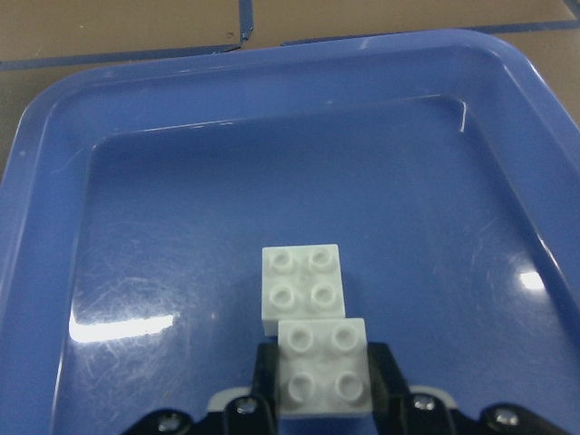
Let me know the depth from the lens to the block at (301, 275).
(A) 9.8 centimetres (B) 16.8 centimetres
B
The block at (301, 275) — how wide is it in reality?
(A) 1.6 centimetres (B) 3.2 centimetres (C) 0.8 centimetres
B
